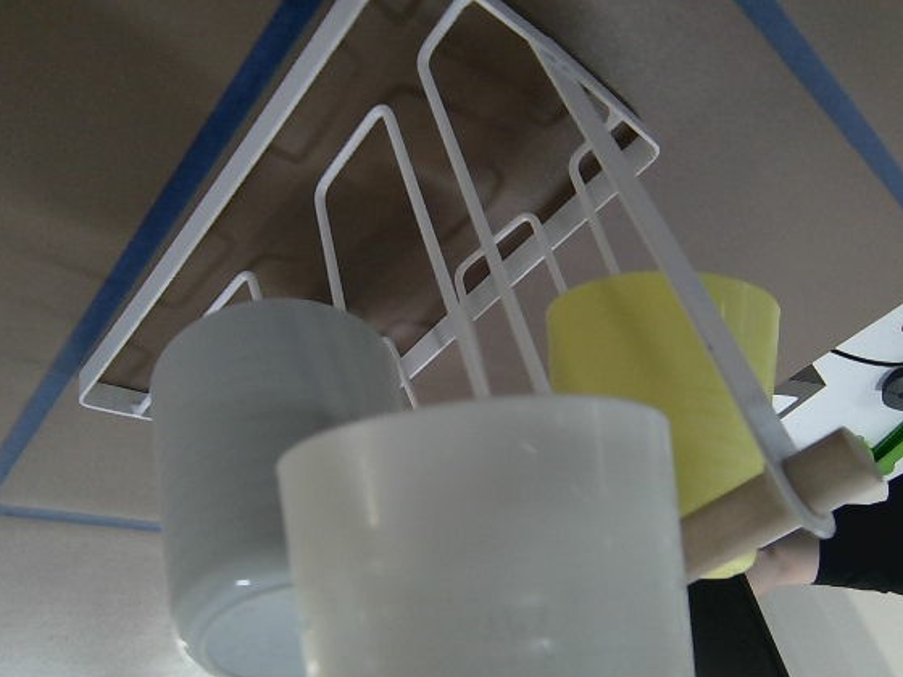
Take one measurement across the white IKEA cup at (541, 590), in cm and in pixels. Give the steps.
Actual size ≈ 6.4 cm
Edge pixels: (301, 614), (683, 576)
Size in pixels = √((683 - 301)² + (614 - 576)²) = 384 px
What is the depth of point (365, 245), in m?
0.303
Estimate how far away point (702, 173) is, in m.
0.319
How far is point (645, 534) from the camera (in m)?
0.117
